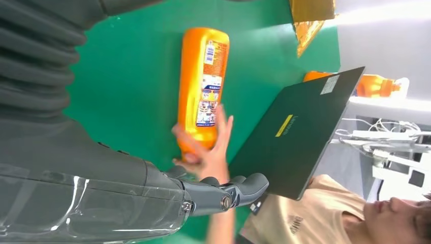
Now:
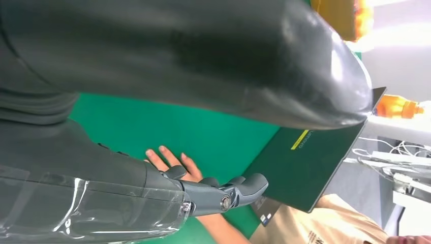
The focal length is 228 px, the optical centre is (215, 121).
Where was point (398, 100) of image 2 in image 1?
[376, 79]
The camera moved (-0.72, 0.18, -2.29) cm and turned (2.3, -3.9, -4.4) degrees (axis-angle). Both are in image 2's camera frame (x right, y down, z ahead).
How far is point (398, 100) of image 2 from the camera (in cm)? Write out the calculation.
In image 1: (376, 79)
Lens distortion: small
With the camera's turn undone = (376, 79) rotated by (-2.3, 3.9, 4.4) degrees = (402, 100)
Parallax in x = 402 - 398 = 4 px, too small to triangulate
Estimated depth ≈ 71.6 cm
